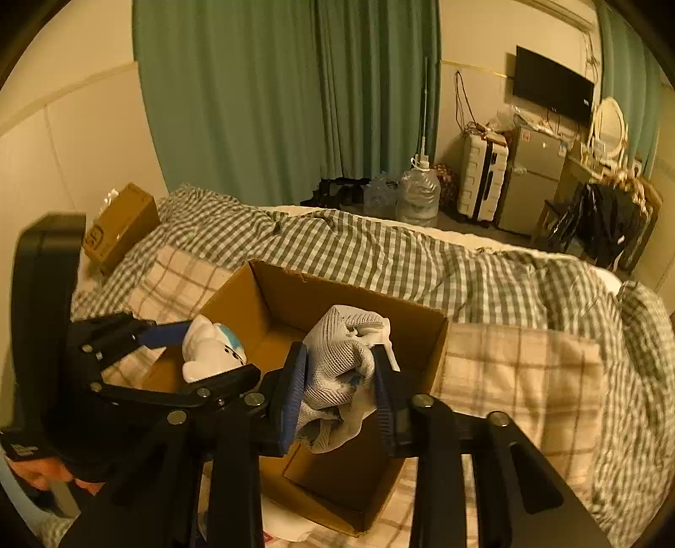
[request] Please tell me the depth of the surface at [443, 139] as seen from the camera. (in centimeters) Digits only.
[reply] 163.5
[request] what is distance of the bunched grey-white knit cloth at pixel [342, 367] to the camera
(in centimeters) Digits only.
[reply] 10.6
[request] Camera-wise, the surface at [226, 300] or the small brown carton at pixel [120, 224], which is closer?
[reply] surface at [226, 300]
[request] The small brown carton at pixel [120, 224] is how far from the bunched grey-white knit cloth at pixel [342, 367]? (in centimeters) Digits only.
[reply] 62.5
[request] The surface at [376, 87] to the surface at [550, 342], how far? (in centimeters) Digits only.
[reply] 194.4
